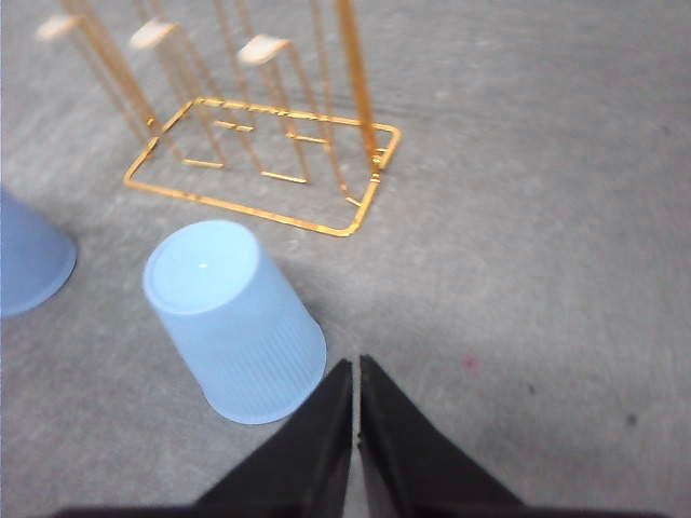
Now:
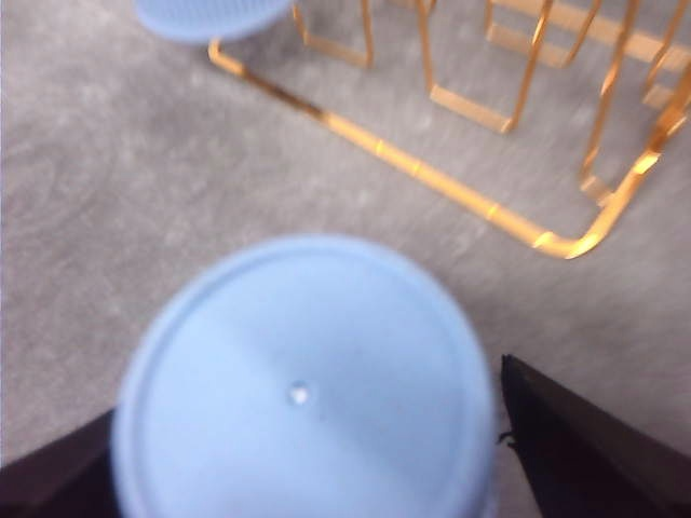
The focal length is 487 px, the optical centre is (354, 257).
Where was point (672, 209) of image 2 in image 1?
[392, 201]
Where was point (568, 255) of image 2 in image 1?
[346, 234]
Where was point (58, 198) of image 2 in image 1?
[47, 285]
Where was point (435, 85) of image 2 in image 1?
[263, 169]
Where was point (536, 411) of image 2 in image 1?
on the gripper
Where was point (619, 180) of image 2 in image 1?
[364, 193]
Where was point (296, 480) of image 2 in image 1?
[204, 280]
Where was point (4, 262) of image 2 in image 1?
[22, 328]
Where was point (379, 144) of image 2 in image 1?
[240, 206]
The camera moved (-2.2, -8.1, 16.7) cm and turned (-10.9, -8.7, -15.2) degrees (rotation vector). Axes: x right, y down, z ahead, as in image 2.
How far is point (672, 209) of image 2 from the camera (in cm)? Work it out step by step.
In image 1: (392, 201)
Lens distortion: small
Corrected for the turn = (392, 201) rotated by (10.9, 8.7, 15.2) degrees = (497, 125)
Disparity in x = 497 - 672 = -175 px
Pixels from centre = 497 - 354 = 143 px
Depth = (focal length · move right - pixels from centre · move ahead) / disparity = (487 · (-2.2) - 143 · 16.7) / (-175) = (-1071.4 - 2388.1) / (-175) = -3459.5 / (-175) = 19.8 cm
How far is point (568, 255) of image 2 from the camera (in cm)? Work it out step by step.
In image 1: (346, 234)
Lens distortion: small
Corrected for the turn = (346, 234) rotated by (10.9, 8.7, 15.2) degrees = (440, 148)
Disparity in x = 440 - 568 = -128 px
Pixels from centre = 440 - 354 = 86 px
Depth = (focal length · move right - pixels from centre · move ahead) / disparity = (487 · (-2.2) - 86 · 16.7) / (-128) = (-1071.4 - 1436.2) / (-128) = -2507.6 / (-128) = 19.6 cm
